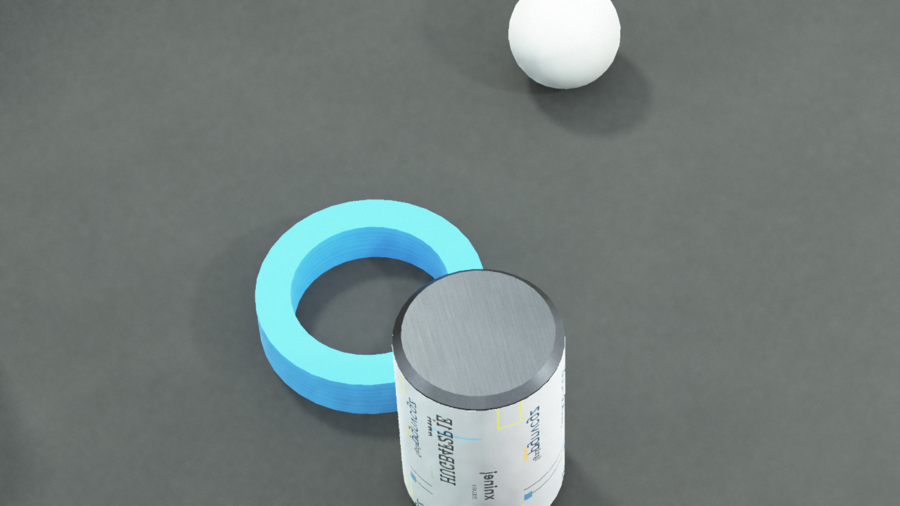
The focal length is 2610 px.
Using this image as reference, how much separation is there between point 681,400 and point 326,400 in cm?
16.6

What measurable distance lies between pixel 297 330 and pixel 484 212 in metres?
0.126

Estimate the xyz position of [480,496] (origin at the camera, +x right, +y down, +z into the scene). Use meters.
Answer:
(0.013, 0.107, 1.148)

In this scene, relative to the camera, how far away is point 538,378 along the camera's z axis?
43.27 inches

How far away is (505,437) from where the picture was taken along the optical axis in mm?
1113

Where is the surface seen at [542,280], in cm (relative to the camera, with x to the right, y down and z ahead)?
(4.5, 1.3, 126.6)

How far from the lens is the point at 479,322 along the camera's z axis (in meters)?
1.116

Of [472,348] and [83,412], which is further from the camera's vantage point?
[83,412]

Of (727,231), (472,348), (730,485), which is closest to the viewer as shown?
(472,348)

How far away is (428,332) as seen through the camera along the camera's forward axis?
1114 millimetres

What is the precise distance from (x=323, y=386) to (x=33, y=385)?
0.141 meters

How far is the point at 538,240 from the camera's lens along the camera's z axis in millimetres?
1281

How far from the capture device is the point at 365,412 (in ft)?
4.005

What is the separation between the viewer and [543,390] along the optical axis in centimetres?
110.3

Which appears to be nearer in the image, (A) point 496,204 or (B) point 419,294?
(B) point 419,294

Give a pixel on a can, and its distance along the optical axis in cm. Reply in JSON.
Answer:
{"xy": [480, 391], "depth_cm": 109.4}

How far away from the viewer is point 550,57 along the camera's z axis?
130.2 centimetres

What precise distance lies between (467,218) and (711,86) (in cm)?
15.0
